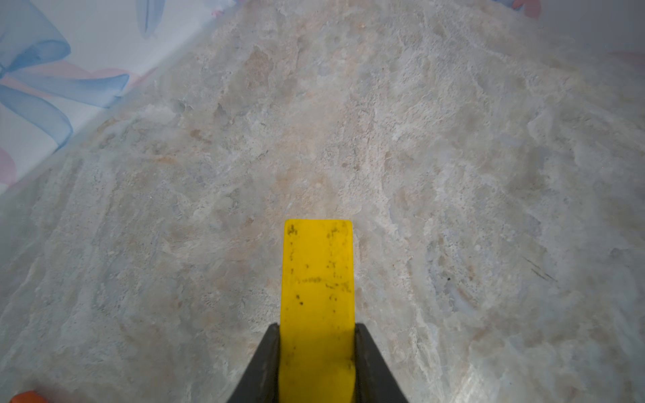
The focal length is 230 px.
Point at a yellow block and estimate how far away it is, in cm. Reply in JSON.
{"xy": [316, 372], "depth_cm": 8.3}
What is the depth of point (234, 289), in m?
0.21
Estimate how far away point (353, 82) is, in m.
0.27
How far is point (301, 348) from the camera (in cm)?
8.5
